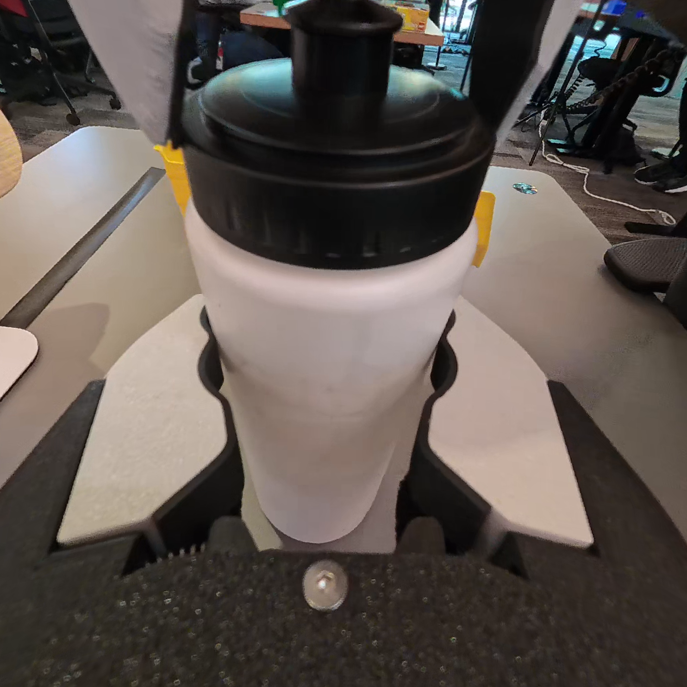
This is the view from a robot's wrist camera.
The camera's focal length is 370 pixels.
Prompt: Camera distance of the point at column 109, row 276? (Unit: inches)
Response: Maybe 13.2in.

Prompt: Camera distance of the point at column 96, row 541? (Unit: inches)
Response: Maybe 2.3in.

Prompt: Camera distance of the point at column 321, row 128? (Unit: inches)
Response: Maybe 2.4in.

